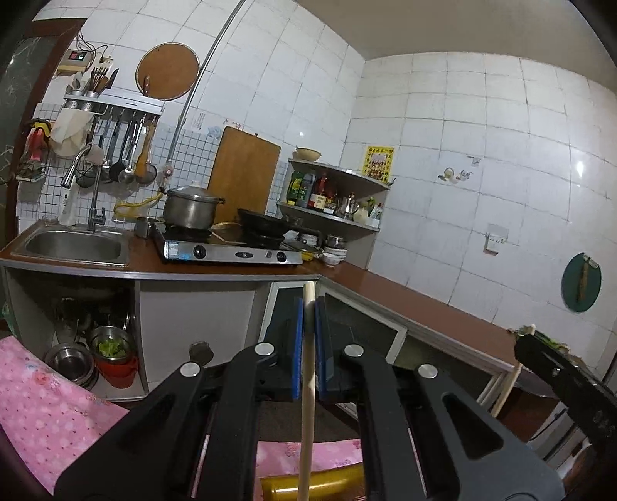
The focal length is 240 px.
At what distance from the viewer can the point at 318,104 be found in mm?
1648

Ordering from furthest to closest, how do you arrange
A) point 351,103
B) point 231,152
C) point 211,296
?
point 351,103, point 231,152, point 211,296

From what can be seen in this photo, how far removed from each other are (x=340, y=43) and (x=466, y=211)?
1790mm

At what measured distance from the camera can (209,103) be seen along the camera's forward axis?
43.94 inches

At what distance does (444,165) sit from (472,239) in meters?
0.53

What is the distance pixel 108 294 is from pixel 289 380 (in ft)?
3.11

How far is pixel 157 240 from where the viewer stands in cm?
87.5

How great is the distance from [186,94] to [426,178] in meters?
1.59

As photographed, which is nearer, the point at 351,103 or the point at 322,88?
the point at 322,88

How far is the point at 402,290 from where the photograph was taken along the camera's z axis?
138.0cm

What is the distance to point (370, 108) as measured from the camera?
179.3 cm

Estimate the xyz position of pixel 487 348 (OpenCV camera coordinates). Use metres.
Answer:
(0.740, 0.425, 0.707)

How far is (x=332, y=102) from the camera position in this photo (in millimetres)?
1734

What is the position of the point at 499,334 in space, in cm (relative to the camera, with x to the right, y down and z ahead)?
(100.7, 46.9, 88.7)

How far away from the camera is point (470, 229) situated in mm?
1229

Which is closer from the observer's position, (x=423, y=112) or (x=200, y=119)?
(x=200, y=119)

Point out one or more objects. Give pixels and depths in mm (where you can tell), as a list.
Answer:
- sink (73,247)
- kitchen counter (405,301): 1163 mm
- steel pot (191,208): 895 mm
- gas stove (231,253): 963 mm
- wooden chopstick (307,389)

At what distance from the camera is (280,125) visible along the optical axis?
1.49 meters
